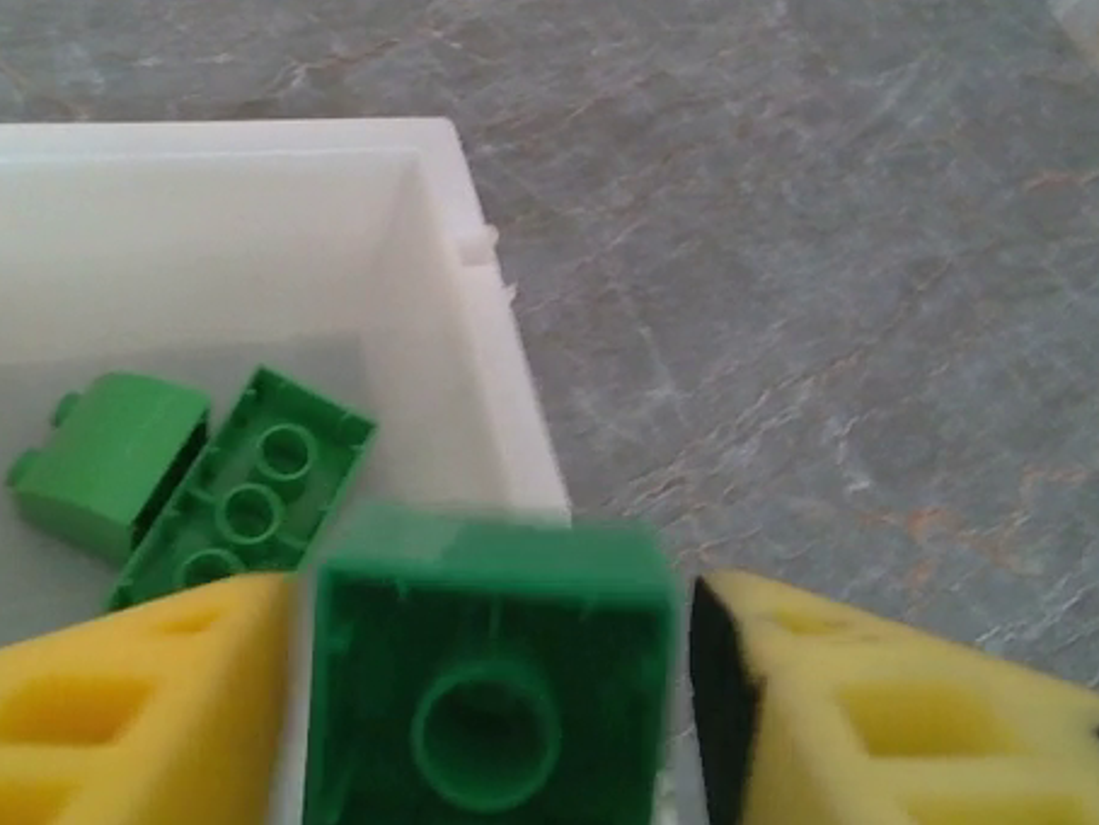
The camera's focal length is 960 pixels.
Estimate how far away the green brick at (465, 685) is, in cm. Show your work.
True size ≈ 3.0 cm
Edges: (310, 679), (670, 694)
Apparent size = sqrt((670 - 310)^2 + (694 - 679)^2) = 360 px
Depth = focal length * true size / apparent size = 960 * 3.0 / 360 = 8.0 cm
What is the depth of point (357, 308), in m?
0.23
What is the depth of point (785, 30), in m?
0.39
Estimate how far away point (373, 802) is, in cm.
7.9
